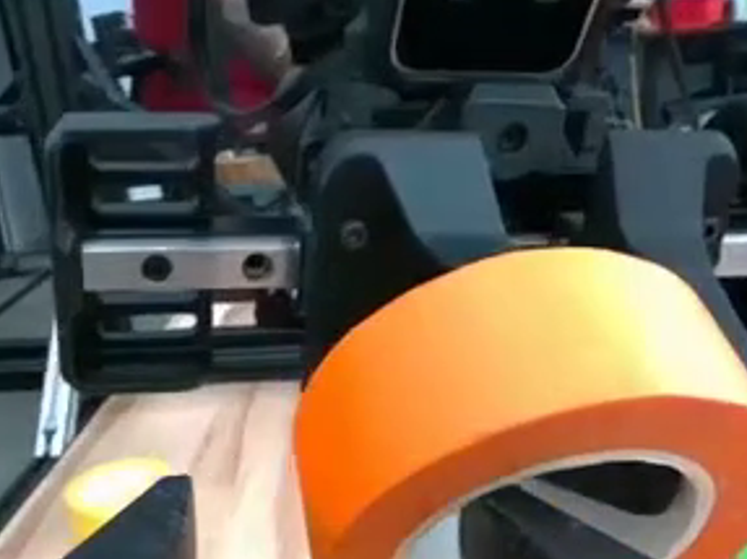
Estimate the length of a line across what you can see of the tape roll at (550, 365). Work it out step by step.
Physical size ~ 5.6 cm
Edges: (306, 513), (744, 368)
Size in the image = sqrt((744 - 306)**2 + (513 - 368)**2) = 461 px
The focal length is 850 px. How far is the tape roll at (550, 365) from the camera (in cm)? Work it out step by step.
Depth = focal length * physical size / size in the image = 850 * 5.6 / 461 = 10.3 cm
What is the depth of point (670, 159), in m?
0.15
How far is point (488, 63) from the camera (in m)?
0.18
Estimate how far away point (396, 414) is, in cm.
10.1
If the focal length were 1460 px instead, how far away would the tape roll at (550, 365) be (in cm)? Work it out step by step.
Depth = focal length * physical size / size in the image = 1460 * 5.6 / 461 = 17.7 cm
